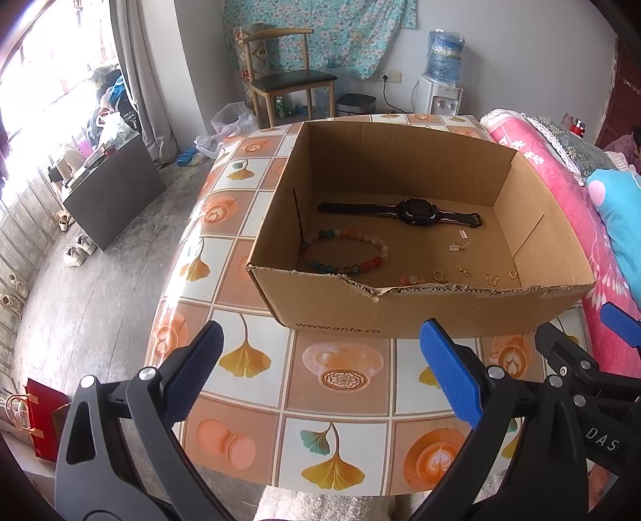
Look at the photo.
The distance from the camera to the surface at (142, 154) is nine hundred forty-eight millimetres.
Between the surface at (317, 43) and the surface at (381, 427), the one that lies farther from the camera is the surface at (317, 43).
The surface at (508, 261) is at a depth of two hundred sixty-three millimetres.
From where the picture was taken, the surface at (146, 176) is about one thousand thirty-seven millimetres away.
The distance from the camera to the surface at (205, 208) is three hundred fifty-five millimetres.
